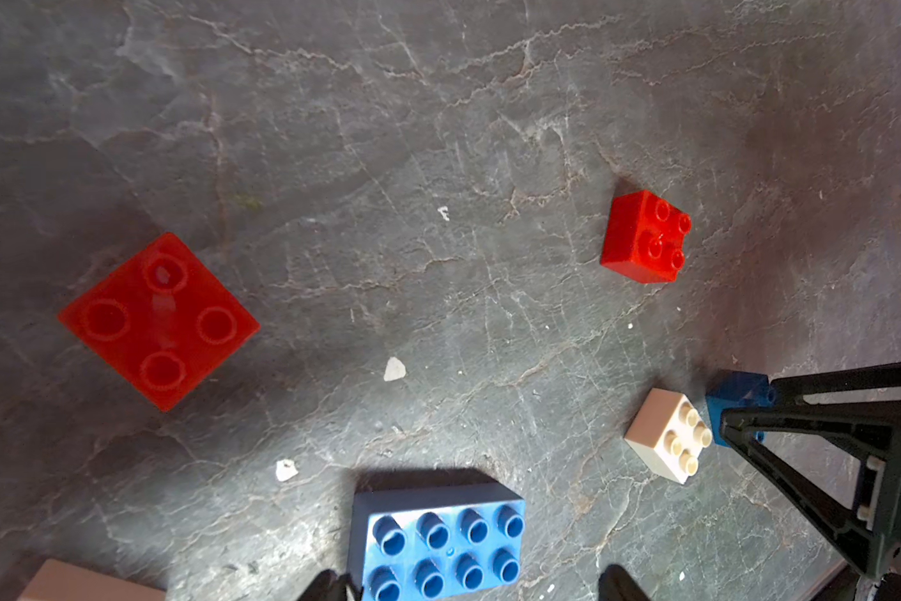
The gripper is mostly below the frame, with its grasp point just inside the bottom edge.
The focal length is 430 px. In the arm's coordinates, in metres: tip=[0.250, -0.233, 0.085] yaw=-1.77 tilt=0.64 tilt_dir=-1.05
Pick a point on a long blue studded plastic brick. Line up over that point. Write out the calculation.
Long blue studded plastic brick: at (434, 543)
Going straight down, the gripper lands at: (378, 486)
Error right in the picture ≈ 0.015 m
Error up in the picture ≈ -0.017 m
Picture right, in the arm's axes = (cos(yaw), sin(yaw)) = (cos(-1.77), sin(-1.77)) = (-0.198, -0.980)
Picture up, in the arm's axes = (-sin(yaw), cos(yaw)) = (0.980, -0.198)
Move = error right × picture right + error up × picture up = 0.015 × (-0.198, -0.980) + (-0.017) × (0.980, -0.198) = (-0.020, -0.011) m
Target = tip + move = (0.250, -0.233) + (-0.020, -0.011) = (0.230, -0.244) m
Distance to move = √((-0.020)² + (-0.011)²) = 0.023 m
Lined up before the move (within 0.02 m)? 0.023 ≥ 0.02, so no
